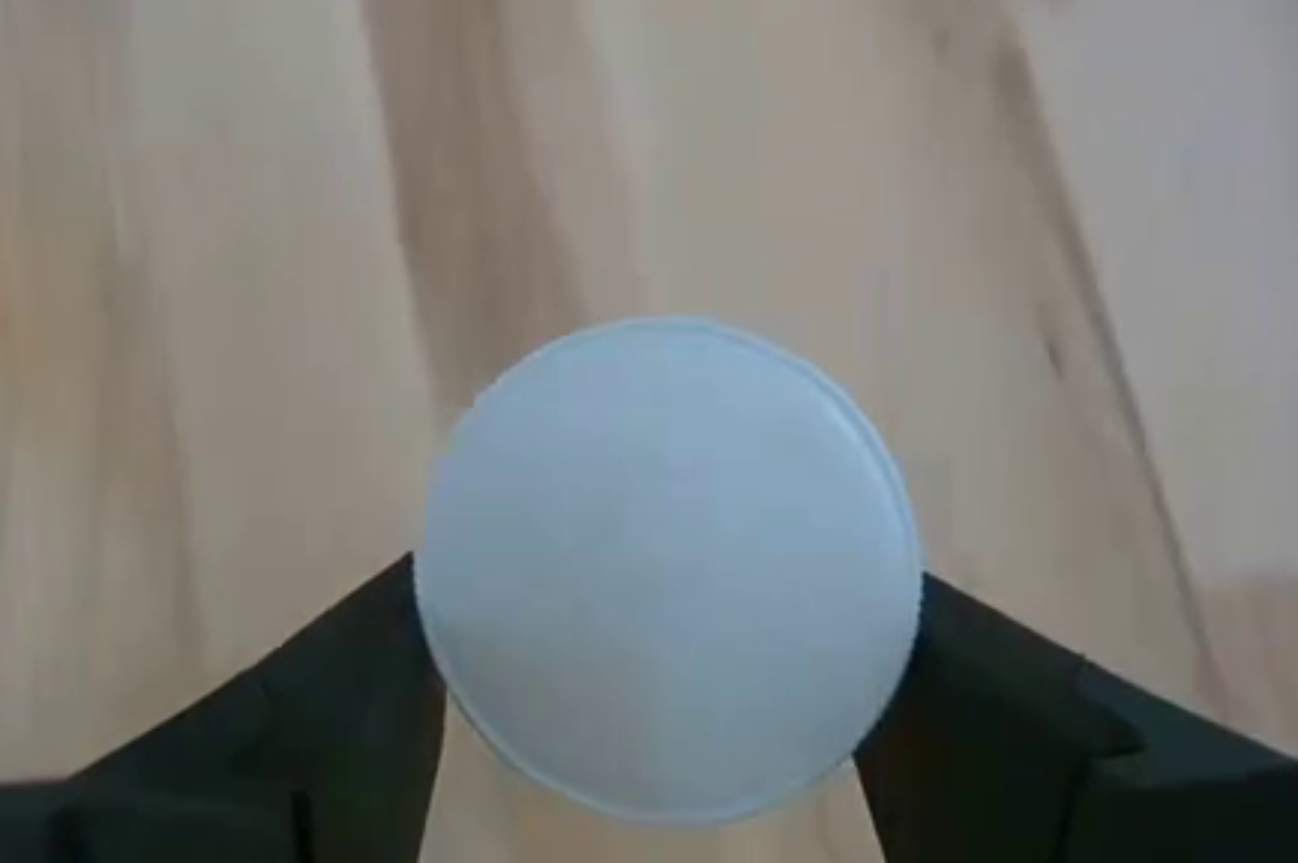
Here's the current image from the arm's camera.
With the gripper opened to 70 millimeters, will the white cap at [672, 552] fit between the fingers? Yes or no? Yes
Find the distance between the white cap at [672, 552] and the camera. 85 millimeters
